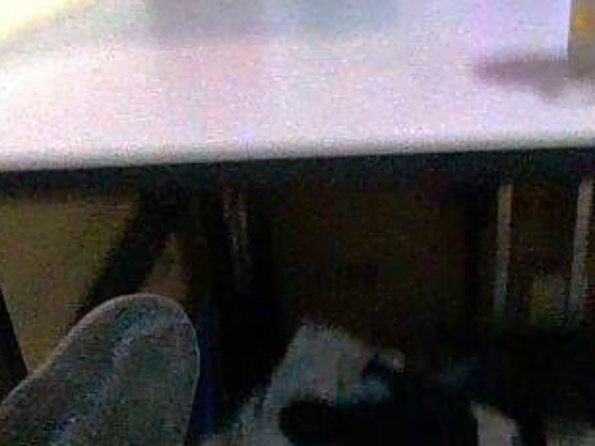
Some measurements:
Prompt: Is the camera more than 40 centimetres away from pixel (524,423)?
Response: yep

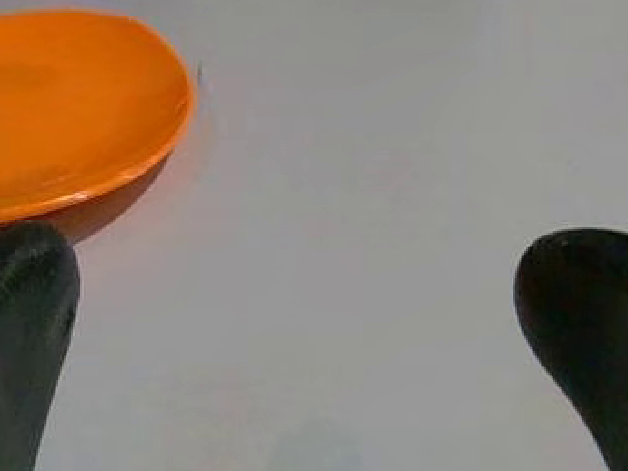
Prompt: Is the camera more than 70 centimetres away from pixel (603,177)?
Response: nope

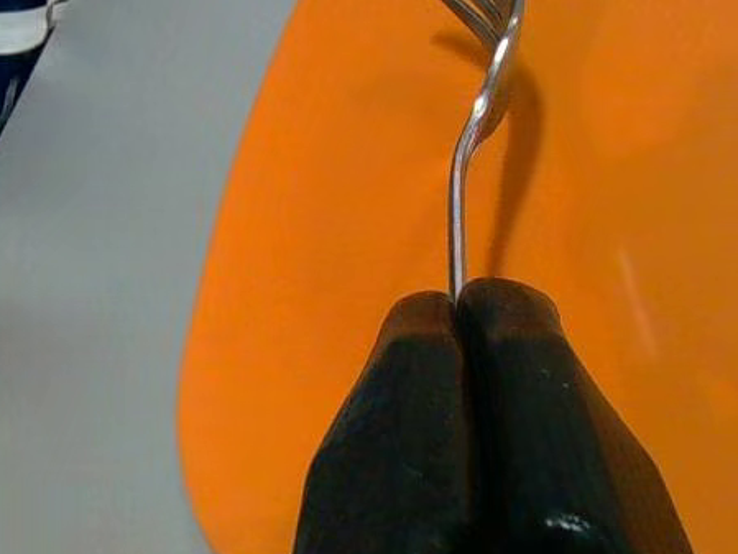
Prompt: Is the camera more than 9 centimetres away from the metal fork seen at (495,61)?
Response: yep

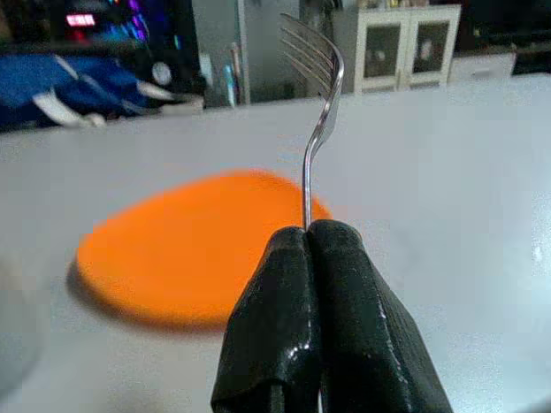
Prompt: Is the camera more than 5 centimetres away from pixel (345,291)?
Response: yep

